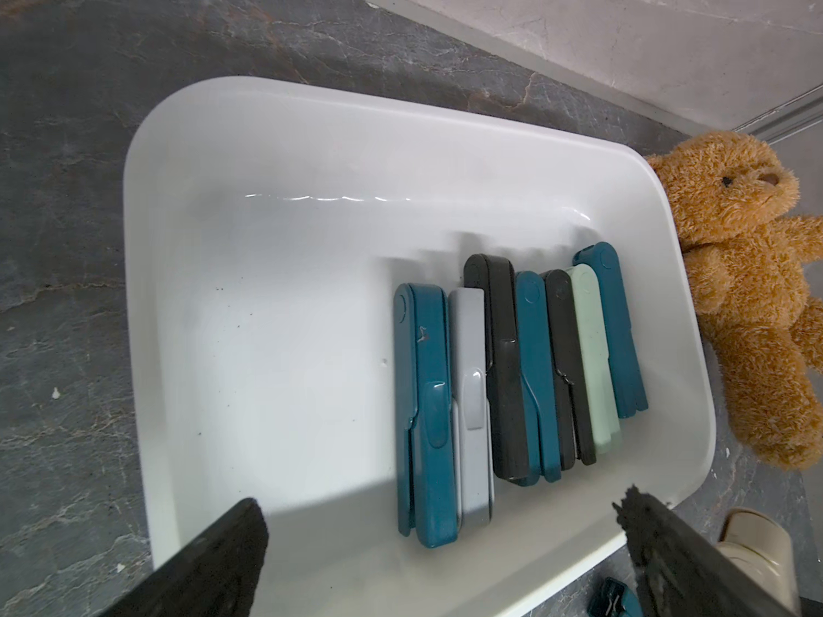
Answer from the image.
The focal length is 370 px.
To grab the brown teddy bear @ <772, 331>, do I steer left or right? right
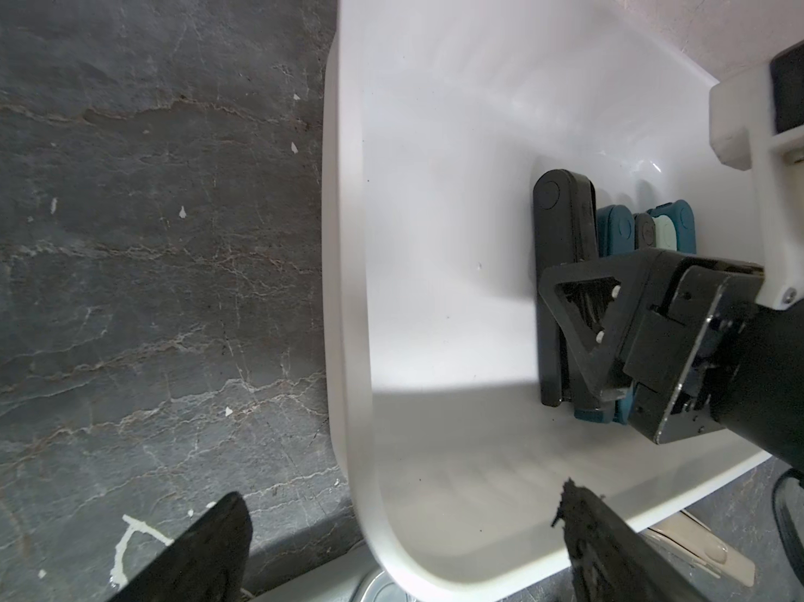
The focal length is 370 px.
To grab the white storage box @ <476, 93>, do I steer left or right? right
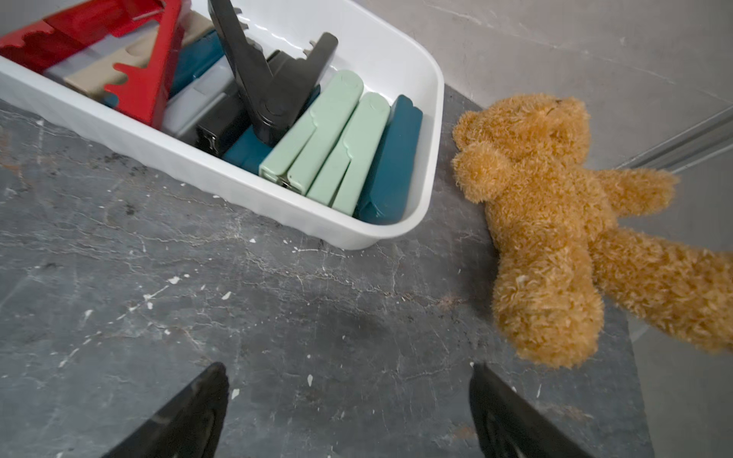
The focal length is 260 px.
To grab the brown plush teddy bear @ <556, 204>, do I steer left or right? right
